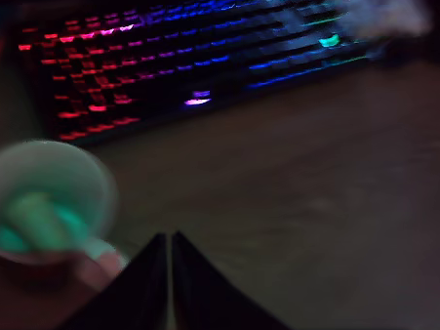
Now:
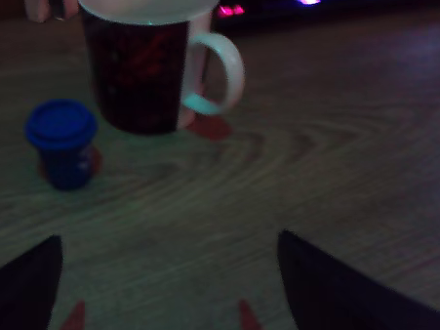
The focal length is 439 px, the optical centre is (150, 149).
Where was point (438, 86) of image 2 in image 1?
[291, 203]
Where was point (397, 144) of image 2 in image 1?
[254, 284]
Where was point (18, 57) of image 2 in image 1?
out of view
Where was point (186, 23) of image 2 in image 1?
[80, 249]
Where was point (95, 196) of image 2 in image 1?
out of view
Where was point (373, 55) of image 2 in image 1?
[244, 161]
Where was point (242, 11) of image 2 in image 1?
[131, 121]
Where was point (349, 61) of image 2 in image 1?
[224, 172]
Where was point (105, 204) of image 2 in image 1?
out of view
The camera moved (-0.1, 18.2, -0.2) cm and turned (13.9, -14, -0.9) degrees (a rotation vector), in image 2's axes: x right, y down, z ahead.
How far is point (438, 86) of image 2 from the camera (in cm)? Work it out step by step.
Same point in image 1: (291, 203)
Lens distortion: small
With the camera's turn undone = (291, 203) rotated by (-13.9, 14, 0.9) degrees = (436, 336)
Parallax in y = 336 - 86 = 250 px
Pixels from centre = 336 - 149 = 187 px
Depth = (focal length · move down - pixels from centre · move ahead) / parallax = (439 · 18.2 - 187 · (-0.2)) / 250 = (7989.8 - (-37.4)) / 250 = 8027.2 / 250 = 32.1 cm
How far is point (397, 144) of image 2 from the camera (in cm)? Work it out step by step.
Same point in image 1: (254, 284)
Lens distortion: small
With the camera's turn undone = (254, 284) rotated by (-13.9, 14, 0.9) degrees = (395, 438)
Parallax in y = 438 - 144 = 294 px
Pixels from centre = 438 - 149 = 289 px
Depth = (focal length · move down - pixels from centre · move ahead) / parallax = (439 · 18.2 - 289 · (-0.2)) / 294 = (7989.8 - (-57.8)) / 294 = 8047.6 / 294 = 27.4 cm
